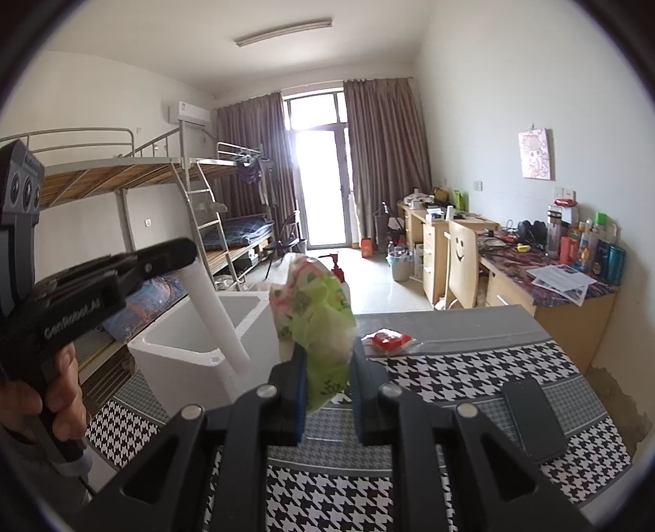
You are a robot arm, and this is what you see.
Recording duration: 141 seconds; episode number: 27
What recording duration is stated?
The stated recording duration is 141 seconds.
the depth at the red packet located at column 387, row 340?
About 0.45 m.
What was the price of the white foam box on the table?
The price of the white foam box cannot be determined from the photo.
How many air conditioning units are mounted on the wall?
There is one air conditioning unit mounted on the wall.
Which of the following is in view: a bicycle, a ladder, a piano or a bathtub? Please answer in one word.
Ladder
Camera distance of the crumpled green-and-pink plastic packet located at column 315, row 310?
I'd say 0.11 m.
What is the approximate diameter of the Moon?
The Moon has a diameter of approximately 3,474 kilometres.
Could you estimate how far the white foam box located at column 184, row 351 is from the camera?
0.24 m or so.
